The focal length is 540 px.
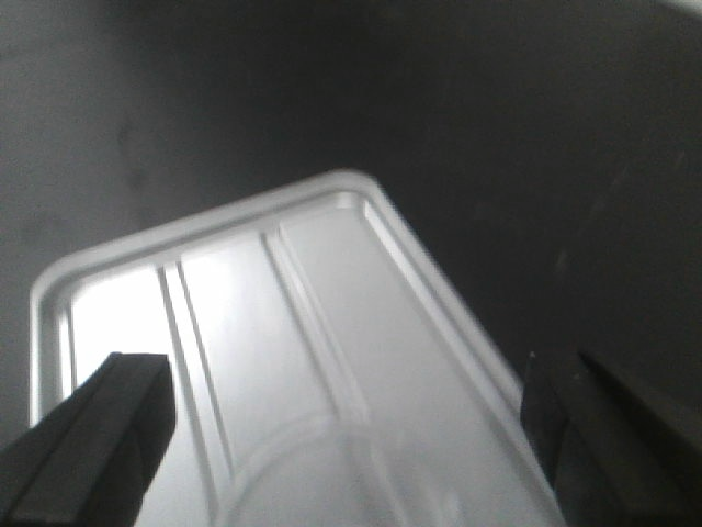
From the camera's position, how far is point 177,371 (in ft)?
0.654

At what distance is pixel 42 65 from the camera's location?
377mm

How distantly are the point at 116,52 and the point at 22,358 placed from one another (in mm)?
260

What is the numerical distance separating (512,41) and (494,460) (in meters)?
0.310

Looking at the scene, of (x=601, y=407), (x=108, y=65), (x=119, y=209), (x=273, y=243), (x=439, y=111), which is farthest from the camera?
(x=108, y=65)

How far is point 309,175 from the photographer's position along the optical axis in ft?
0.925

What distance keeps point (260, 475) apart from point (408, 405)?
2.09 inches

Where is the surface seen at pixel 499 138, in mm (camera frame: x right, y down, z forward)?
(83, -60, 301)

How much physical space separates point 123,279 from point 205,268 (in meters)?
0.034

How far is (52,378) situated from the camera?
0.647 feet

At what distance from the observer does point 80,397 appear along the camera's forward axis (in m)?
0.090

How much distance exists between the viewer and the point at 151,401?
97 millimetres

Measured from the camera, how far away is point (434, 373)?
0.633 feet

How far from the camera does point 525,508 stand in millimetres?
162

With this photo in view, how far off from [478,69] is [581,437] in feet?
1.031

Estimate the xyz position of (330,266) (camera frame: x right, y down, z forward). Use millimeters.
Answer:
(-8, 8, 231)

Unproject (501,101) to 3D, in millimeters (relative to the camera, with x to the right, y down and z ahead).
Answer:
(92, -88, 328)

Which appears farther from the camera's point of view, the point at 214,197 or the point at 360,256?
the point at 214,197

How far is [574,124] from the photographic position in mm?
310

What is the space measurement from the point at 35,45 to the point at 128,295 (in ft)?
0.917

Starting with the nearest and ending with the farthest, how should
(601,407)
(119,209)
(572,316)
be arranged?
(601,407) → (572,316) → (119,209)

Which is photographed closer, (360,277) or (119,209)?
(360,277)
